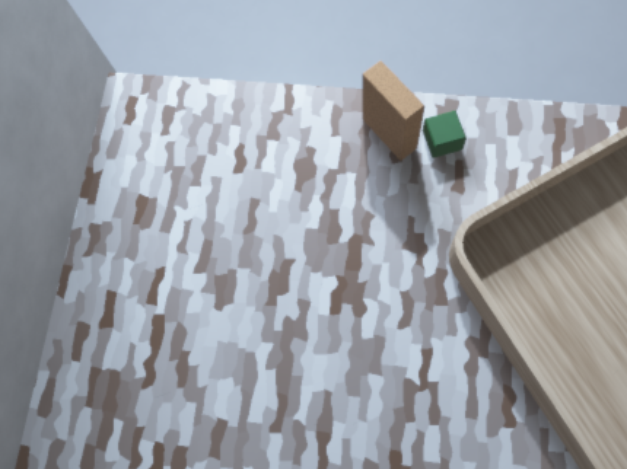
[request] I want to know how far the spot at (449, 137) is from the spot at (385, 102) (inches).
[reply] Approximately 3.5 inches
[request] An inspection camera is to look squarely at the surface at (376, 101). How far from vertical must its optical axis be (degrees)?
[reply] Approximately 89°
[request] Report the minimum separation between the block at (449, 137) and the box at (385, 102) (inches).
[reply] Approximately 0.4 inches
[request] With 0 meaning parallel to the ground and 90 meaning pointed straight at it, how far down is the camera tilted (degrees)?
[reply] Approximately 74°
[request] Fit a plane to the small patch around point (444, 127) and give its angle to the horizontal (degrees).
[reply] Approximately 0°
